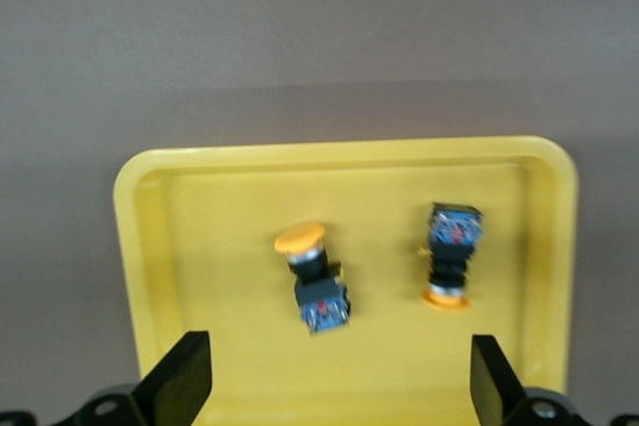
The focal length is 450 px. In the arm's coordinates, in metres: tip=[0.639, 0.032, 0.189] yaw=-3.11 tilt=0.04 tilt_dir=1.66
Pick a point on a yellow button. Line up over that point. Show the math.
Yellow button: pixel (300, 238)
Spot straight below the gripper: (358, 218)
Offset right in the picture ≈ -0.041 m
Offset up in the picture ≈ -0.009 m
Picture right, in the arm's axes = (cos(yaw), sin(yaw)) = (cos(-3.11), sin(-3.11)) = (-1.000, -0.032)
Picture up, in the arm's axes = (-sin(yaw), cos(yaw)) = (0.032, -1.000)
Move = offset right × picture right + offset up × picture up = -0.041 × (-1.000, -0.032) + (-0.009) × (0.032, -1.000) = (0.041, 0.010) m
New position = tip + move = (0.639, 0.032) + (0.041, 0.010) = (0.680, 0.042) m
Length of the move = √(0.041² + 0.010²) = 0.042 m
Already lined up (within 0.02 m)? 0.042 ≥ 0.02, so no
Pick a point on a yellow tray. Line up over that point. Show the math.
Yellow tray: pixel (374, 389)
Spot straight below the gripper: (358, 218)
Offset right in the picture ≈ 0.011 m
Offset up in the picture ≈ -0.152 m
Picture right, in the arm's axes = (cos(yaw), sin(yaw)) = (cos(-3.11), sin(-3.11)) = (-1.000, -0.032)
Picture up, in the arm's axes = (-sin(yaw), cos(yaw)) = (0.032, -1.000)
Move = offset right × picture right + offset up × picture up = 0.011 × (-1.000, -0.032) + (-0.152) × (0.032, -1.000) = (-0.016, 0.152) m
New position = tip + move = (0.639, 0.032) + (-0.016, 0.152) = (0.623, 0.184) m
Length of the move = √((-0.016)² + 0.152²) = 0.153 m
Already lined up (within 0.02 m)? 0.153 ≥ 0.02, so no
